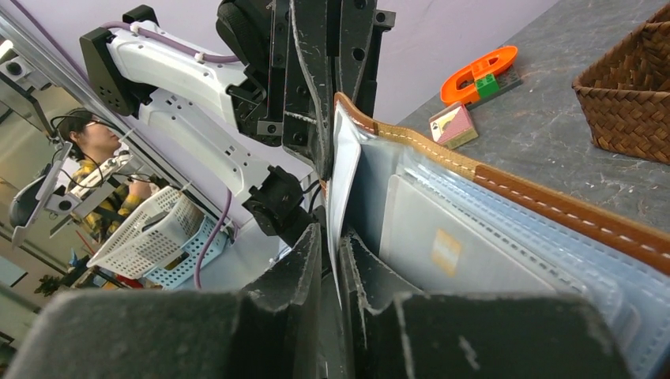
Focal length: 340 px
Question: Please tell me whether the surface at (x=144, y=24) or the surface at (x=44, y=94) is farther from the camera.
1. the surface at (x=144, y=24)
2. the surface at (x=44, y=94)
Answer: 2.

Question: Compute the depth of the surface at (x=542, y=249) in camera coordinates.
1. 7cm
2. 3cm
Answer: 1.

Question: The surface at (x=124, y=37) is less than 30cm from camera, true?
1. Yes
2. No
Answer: 2.

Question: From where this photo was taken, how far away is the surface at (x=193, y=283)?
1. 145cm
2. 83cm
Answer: 2.

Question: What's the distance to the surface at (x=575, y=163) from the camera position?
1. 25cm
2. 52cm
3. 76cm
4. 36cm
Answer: 4.

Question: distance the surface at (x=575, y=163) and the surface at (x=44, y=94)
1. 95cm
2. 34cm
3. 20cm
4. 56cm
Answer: 1.

